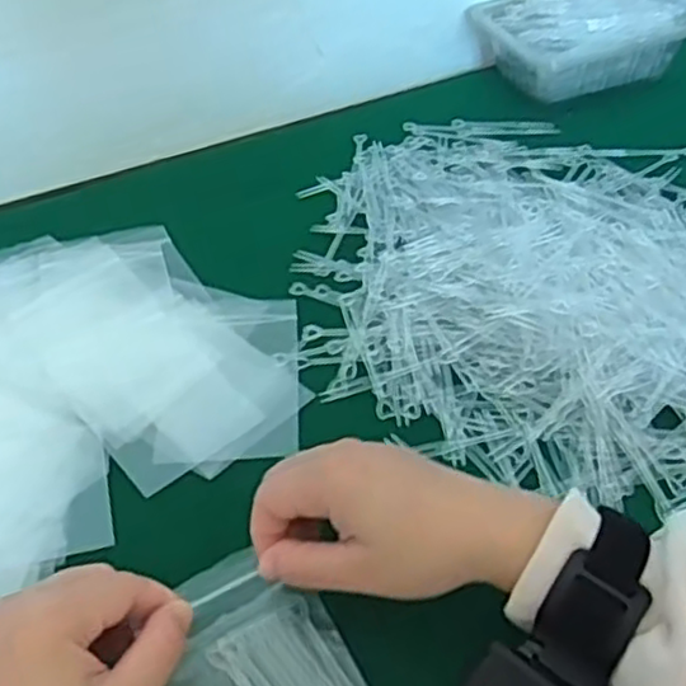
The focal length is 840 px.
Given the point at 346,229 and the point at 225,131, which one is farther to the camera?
the point at 225,131

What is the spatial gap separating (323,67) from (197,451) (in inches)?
15.14

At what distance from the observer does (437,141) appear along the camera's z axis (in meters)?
0.685

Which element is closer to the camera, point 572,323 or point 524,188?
point 572,323

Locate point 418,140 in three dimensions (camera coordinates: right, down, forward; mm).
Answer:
(63, -168, 688)

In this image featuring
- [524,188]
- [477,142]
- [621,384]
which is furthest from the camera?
[477,142]

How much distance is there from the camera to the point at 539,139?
0.686m

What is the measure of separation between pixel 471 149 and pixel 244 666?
0.451 metres

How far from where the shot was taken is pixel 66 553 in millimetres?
439

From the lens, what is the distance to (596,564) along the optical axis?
1.095 feet

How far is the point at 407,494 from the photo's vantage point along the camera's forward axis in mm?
354

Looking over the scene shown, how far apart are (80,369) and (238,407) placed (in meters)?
0.097

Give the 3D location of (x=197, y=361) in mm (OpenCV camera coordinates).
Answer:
(-90, 11, 523)

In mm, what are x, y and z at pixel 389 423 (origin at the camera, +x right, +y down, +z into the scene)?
(28, 47, 490)

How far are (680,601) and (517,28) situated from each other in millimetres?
533

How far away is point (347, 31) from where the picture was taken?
716 millimetres

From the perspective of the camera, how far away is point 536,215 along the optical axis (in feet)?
1.822

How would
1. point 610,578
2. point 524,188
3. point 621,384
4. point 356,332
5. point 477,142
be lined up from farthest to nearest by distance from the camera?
point 477,142
point 524,188
point 356,332
point 621,384
point 610,578

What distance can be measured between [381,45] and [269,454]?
420 mm

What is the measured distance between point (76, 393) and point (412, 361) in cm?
19.9

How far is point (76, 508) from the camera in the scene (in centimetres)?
45.4

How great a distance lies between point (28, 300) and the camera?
533 millimetres

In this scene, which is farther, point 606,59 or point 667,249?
point 606,59
